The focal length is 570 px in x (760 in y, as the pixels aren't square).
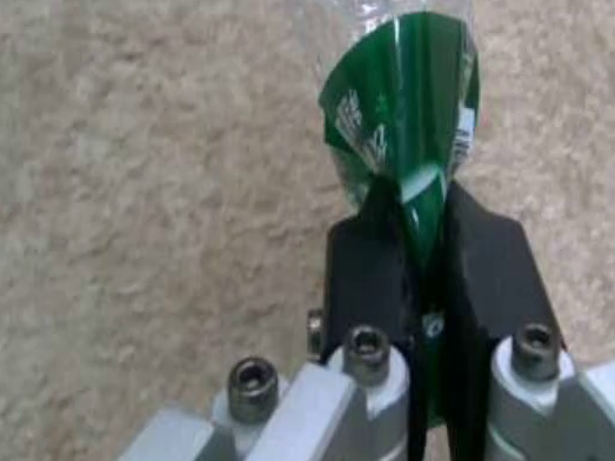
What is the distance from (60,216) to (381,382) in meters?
0.136

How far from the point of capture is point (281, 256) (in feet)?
0.677

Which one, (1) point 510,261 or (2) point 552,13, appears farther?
(2) point 552,13

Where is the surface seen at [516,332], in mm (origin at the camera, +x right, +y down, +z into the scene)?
(34, 12, 90)

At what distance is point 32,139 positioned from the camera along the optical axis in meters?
0.195

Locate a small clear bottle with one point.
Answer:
(398, 69)

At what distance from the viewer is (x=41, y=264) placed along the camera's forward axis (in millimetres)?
183

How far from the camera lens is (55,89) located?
0.203m

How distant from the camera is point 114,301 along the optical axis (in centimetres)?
18.5

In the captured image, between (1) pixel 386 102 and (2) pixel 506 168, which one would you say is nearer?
(1) pixel 386 102

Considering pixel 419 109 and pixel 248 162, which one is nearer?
pixel 419 109

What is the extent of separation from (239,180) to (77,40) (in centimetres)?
6.9

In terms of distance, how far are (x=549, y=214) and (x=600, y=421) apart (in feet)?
0.611

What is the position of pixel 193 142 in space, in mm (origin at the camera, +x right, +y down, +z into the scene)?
(-41, -24, 211)

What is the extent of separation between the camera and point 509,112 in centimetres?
26.0

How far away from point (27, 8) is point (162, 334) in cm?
10.3

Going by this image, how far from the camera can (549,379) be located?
3.42 inches

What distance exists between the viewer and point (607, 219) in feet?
0.819
